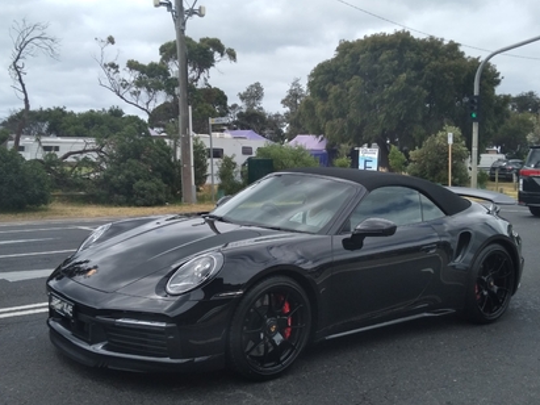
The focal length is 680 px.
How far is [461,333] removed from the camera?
227 inches

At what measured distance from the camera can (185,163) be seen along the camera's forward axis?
22.0 m

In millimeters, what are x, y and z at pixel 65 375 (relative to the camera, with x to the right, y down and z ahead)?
(-1330, 1121, 4364)

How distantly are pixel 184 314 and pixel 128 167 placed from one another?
1881 centimetres

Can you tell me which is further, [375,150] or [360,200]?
[375,150]

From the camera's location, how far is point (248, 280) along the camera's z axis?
4216 mm

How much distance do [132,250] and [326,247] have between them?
1338 millimetres

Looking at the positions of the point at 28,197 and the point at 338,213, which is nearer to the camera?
the point at 338,213

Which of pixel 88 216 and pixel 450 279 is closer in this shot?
pixel 450 279

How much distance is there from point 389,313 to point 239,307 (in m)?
1.51

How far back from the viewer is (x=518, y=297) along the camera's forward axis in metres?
7.22

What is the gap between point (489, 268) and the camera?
6.09 meters

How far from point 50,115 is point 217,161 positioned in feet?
125

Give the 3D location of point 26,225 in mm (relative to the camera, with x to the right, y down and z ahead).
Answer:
(-5752, 543, 16024)

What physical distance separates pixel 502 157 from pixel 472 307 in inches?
1964

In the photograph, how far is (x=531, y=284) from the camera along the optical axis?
26.3 feet

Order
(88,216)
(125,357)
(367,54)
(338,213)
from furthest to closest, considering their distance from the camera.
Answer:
(367,54) > (88,216) > (338,213) > (125,357)

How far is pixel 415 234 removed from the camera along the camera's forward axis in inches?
214

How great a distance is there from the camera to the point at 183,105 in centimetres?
2195

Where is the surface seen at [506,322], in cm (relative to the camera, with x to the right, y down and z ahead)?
(213, 108, 619)

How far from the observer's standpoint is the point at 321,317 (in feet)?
15.3

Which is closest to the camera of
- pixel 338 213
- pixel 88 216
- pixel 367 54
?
pixel 338 213

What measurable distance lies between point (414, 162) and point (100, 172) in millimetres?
14671
